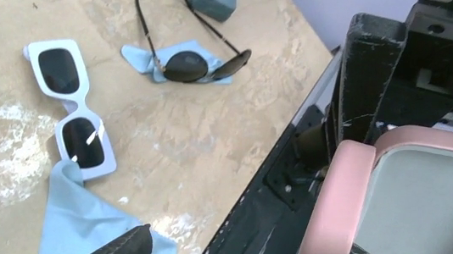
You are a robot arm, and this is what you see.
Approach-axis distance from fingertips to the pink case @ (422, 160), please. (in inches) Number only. 1.1
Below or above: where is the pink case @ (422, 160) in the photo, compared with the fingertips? above
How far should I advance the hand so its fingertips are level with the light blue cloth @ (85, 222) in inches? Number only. 4.4
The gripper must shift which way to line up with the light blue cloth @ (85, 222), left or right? left
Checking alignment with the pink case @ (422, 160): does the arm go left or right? right
